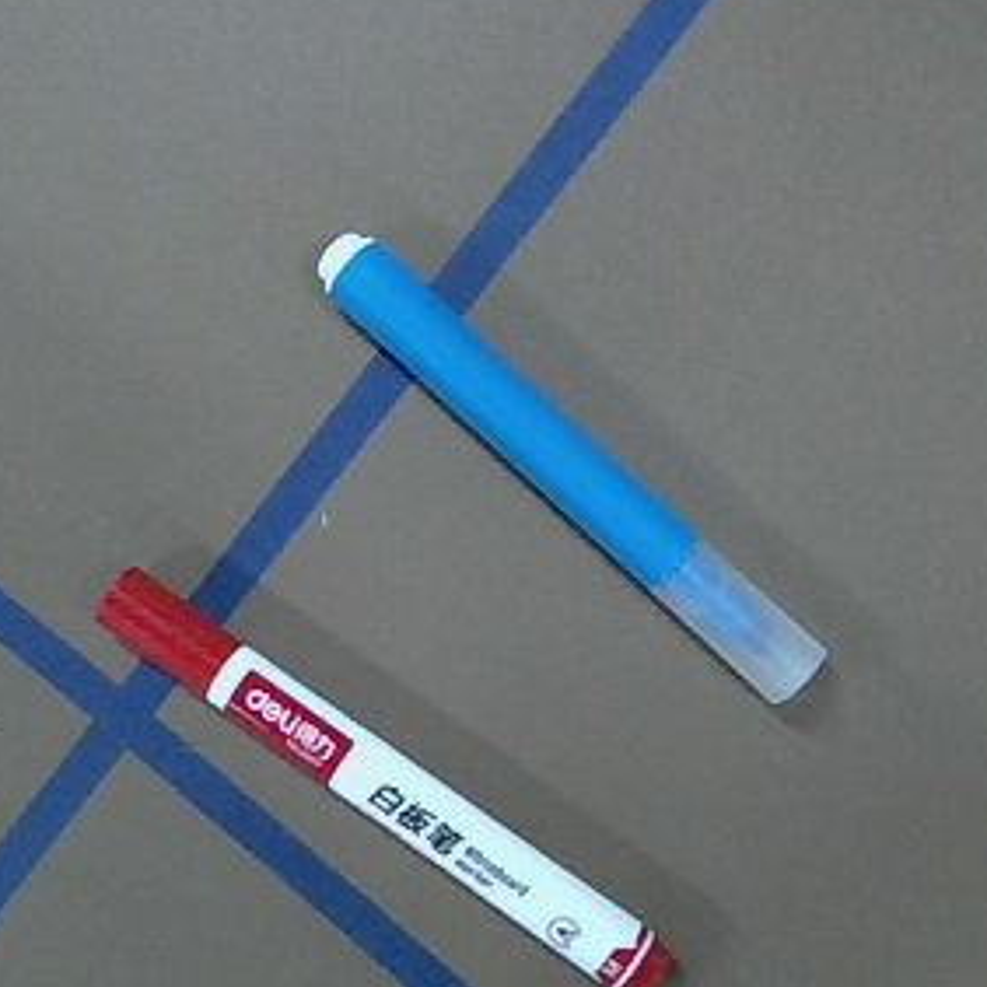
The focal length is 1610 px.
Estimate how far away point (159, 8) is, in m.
0.352
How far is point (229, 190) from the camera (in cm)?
35.3
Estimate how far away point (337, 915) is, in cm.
36.3
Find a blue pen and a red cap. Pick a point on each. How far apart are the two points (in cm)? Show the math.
Blue pen: pixel (379, 292), depth ≈ 33.7 cm
Red cap: pixel (138, 607), depth ≈ 35.2 cm
Offset across the image ≈ 8.4 cm
Depth offset = 35.2 − 33.7 = 1.5 cm
Total distance = √(offset across the image² + depth offset²) = √(8.4² + 1.5²) = 8.5 cm
